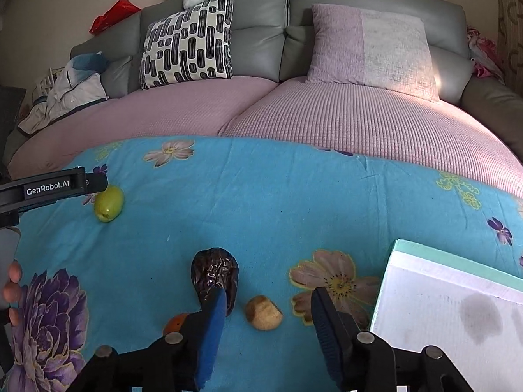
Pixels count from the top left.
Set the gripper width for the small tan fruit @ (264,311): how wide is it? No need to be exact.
approx. 3 cm
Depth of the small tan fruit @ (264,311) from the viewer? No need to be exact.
approx. 15 cm
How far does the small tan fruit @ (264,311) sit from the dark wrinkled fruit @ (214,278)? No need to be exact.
approx. 4 cm
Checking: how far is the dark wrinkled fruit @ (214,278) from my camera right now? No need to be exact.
approx. 17 cm
